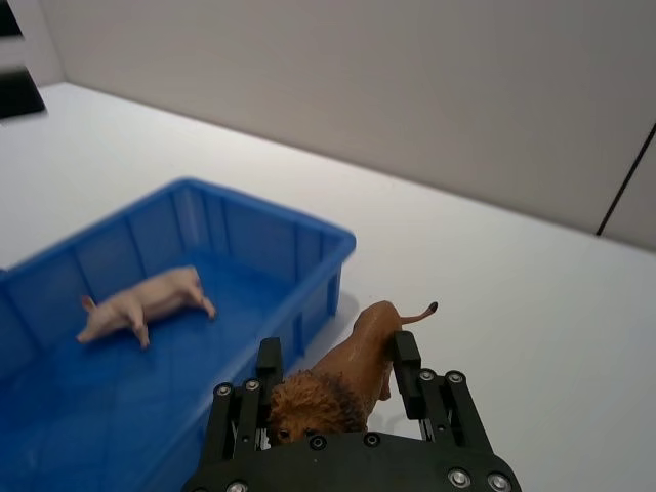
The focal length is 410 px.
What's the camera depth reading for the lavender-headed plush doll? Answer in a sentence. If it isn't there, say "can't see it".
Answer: can't see it
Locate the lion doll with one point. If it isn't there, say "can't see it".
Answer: (338, 387)
